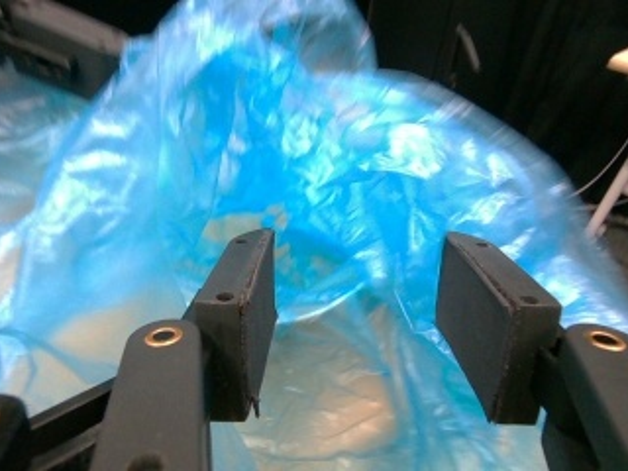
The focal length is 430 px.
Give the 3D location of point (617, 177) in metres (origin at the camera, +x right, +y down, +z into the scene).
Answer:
(1.080, -0.207, 1.490)

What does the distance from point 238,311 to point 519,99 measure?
84.12 inches

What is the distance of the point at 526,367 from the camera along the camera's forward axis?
0.240 feet

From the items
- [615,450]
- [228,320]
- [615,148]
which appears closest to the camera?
[615,450]

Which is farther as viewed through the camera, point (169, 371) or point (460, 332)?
point (460, 332)

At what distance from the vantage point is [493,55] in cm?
168.4

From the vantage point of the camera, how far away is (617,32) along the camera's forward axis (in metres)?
1.540

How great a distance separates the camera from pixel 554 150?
183.9 centimetres

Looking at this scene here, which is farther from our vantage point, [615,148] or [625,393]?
[615,148]

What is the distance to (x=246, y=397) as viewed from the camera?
0.075 m

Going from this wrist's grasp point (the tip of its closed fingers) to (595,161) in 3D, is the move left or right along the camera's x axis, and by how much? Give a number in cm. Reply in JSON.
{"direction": "right", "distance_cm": 114.4}

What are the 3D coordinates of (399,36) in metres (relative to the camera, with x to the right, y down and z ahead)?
(0.265, -0.618, 1.314)

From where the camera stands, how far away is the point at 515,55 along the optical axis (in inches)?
70.78

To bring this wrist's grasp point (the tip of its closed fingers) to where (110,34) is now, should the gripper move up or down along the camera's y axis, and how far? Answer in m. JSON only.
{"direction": "up", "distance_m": 0.085}

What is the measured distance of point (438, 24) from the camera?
4.277ft

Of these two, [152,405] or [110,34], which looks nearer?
[152,405]

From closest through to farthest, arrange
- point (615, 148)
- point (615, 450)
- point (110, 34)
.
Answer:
1. point (615, 450)
2. point (110, 34)
3. point (615, 148)

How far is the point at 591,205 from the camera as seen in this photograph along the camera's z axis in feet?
5.756

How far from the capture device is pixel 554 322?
71 millimetres

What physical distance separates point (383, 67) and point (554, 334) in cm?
143.9

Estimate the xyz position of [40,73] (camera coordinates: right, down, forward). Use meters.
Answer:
(-0.102, -0.060, 0.160)

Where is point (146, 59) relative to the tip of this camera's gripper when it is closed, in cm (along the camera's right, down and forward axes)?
(-7.4, -7.3, 5.0)

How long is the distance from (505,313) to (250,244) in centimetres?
5.4

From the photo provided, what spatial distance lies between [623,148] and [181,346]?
198.8cm

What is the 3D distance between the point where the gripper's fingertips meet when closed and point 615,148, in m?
1.960

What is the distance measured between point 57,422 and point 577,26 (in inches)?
81.32
